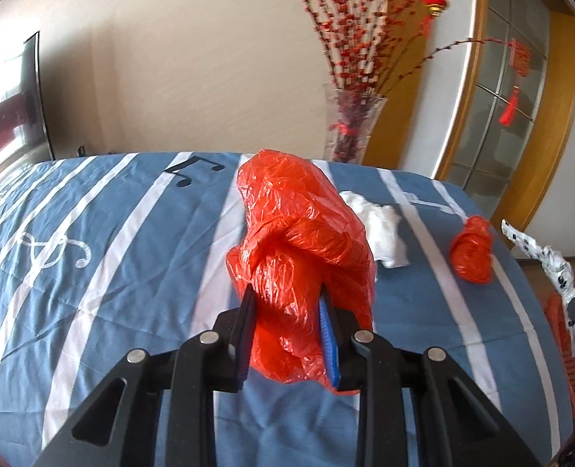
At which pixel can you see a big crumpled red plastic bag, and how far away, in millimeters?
(304, 226), 120 millimeters

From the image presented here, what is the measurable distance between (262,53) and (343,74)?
38.6 cm

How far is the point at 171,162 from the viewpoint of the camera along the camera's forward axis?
0.406m

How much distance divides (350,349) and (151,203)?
326 mm

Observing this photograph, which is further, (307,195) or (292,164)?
(292,164)

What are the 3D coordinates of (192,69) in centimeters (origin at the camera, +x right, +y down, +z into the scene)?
(-30.7, -53.1, 62.4)

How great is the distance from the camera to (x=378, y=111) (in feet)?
1.459

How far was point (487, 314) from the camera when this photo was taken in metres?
0.211

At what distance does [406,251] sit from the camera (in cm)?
28.3

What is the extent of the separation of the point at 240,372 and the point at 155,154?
48.7cm

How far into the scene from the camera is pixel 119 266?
220 millimetres

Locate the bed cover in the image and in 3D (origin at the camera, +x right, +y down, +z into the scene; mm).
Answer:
(88, 250), at (-244, 21, 228)

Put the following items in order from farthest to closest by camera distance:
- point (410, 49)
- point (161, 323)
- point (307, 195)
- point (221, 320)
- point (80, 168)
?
point (410, 49), point (80, 168), point (161, 323), point (307, 195), point (221, 320)

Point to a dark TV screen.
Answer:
(4, 107)

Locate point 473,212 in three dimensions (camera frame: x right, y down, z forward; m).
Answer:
(0.374, -0.042, 0.389)

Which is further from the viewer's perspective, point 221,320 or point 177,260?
point 177,260

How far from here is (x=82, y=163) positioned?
40.4 cm

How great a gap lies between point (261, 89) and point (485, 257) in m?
0.749

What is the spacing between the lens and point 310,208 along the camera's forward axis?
0.131m

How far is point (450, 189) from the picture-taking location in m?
0.447
